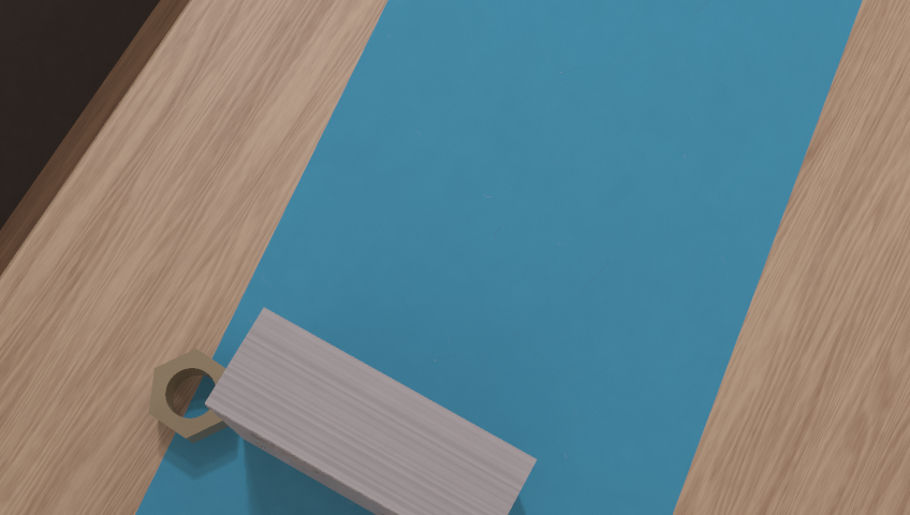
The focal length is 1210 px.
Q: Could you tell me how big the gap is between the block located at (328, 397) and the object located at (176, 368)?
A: 7 mm
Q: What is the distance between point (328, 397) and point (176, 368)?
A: 127 mm
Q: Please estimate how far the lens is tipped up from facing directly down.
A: 16°
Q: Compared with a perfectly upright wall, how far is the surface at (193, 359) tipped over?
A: 90°
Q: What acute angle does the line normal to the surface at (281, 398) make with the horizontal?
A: 90°
